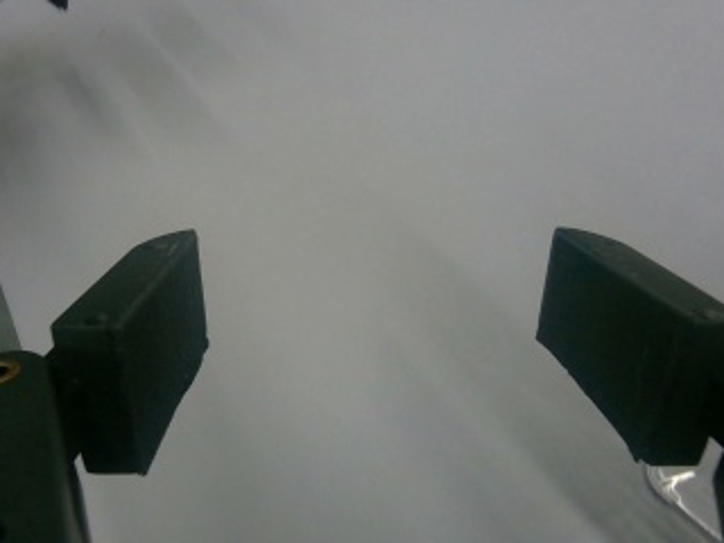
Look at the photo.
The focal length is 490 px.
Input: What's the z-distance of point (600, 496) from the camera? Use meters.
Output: 0.152 meters
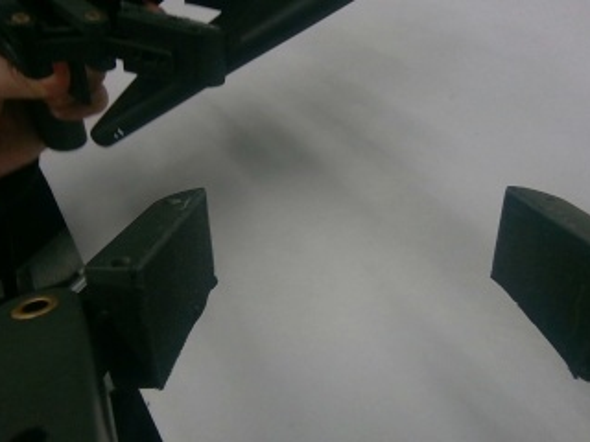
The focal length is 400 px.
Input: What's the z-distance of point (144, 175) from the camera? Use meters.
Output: 0.331 meters
